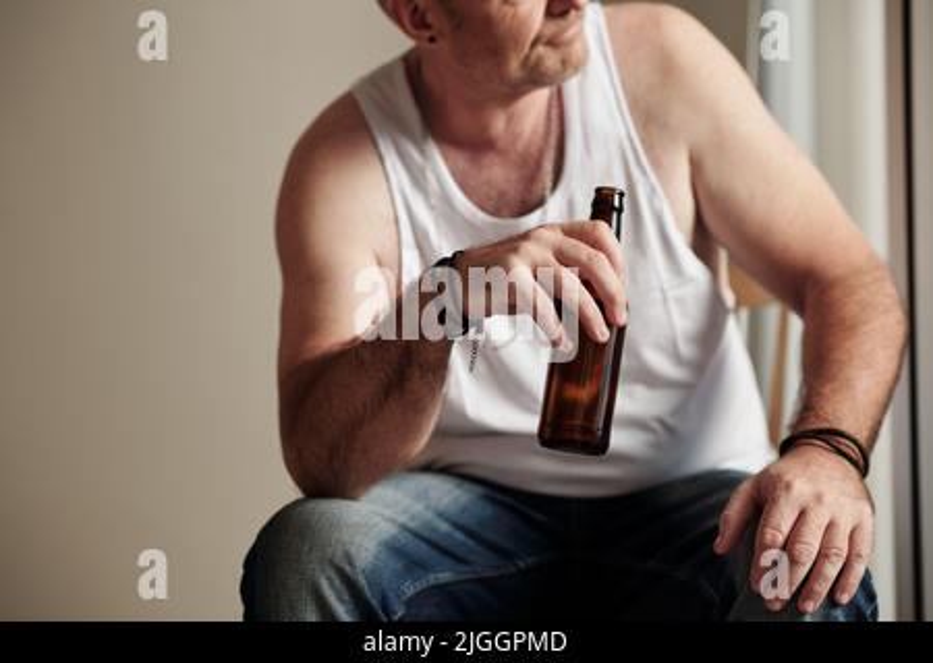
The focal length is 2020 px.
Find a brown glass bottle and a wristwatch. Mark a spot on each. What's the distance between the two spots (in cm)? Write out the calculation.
Brown glass bottle: pixel (585, 371), depth ≈ 164.9 cm
Wristwatch: pixel (453, 303), depth ≈ 163.4 cm
Difference across the image ≈ 12.2 cm
Depth difference = 164.9 - 163.4 = 1.5 cm
Total distance = sqrt(difference across the image^2 + depth difference^2) = sqrt(12.2^2 + 1.5^2) = 12.3 cm
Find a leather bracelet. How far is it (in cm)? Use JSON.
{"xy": [832, 444], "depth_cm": 163.3}
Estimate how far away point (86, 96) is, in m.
2.072
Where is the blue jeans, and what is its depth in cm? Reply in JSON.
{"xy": [509, 554], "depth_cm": 177.6}
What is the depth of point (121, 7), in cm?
207.0
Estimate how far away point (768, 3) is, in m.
2.198
